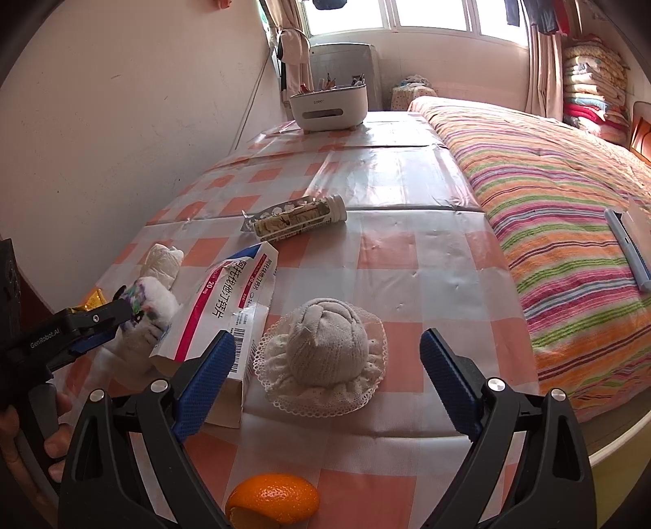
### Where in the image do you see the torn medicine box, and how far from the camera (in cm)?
222,309, 17.3 cm

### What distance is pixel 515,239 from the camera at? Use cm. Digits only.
23.8

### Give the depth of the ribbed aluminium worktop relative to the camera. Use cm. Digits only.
No ribbed aluminium worktop in this image.

